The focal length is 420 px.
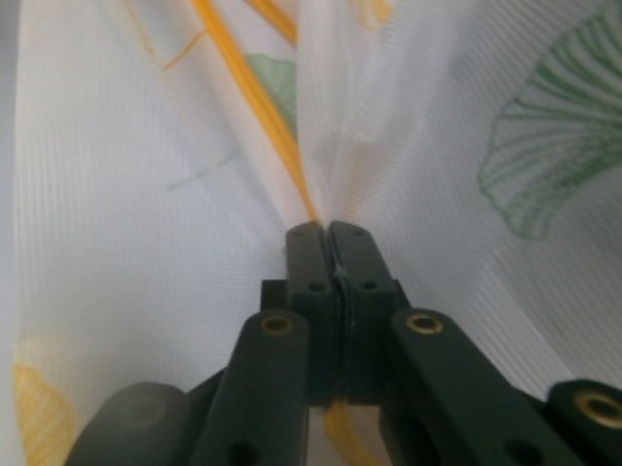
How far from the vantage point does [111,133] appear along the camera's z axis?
0.415ft

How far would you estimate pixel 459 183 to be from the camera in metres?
0.11

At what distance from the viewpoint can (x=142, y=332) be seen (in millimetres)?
100

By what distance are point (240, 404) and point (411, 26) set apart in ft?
0.41

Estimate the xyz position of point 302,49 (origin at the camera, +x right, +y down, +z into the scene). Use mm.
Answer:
(-3, -58, 133)

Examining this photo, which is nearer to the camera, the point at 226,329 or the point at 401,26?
the point at 226,329

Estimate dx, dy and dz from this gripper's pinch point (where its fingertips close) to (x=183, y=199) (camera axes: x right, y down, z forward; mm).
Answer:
(-38, -16, 5)

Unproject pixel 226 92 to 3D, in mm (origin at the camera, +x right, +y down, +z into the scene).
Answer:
(-26, -44, 130)

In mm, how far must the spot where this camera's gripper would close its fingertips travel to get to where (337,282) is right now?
28

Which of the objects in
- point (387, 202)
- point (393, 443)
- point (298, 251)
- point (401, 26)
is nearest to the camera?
point (393, 443)

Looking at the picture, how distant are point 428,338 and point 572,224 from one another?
5.8 centimetres

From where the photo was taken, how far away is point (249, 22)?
0.14 meters

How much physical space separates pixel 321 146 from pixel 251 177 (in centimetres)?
2.1

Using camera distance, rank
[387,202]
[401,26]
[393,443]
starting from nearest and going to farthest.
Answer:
[393,443], [387,202], [401,26]

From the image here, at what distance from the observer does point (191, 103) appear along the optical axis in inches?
5.16

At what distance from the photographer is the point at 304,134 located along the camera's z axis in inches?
4.67

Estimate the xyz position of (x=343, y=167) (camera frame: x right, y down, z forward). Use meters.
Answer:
(0.008, -0.017, 0.113)

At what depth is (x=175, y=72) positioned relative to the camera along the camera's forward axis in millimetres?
136

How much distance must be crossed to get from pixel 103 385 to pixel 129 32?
0.11 metres

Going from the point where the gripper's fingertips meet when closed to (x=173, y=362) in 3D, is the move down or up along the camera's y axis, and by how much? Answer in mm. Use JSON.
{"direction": "down", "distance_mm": 24}

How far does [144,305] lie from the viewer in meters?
0.10

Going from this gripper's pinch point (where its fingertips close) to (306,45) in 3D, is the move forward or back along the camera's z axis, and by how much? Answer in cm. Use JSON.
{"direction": "forward", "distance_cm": 2.0}

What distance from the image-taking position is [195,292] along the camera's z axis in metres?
0.10

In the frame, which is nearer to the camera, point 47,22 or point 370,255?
point 370,255

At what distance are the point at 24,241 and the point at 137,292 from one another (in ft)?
0.11

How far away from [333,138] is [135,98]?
67 millimetres

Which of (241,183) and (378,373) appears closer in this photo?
(378,373)
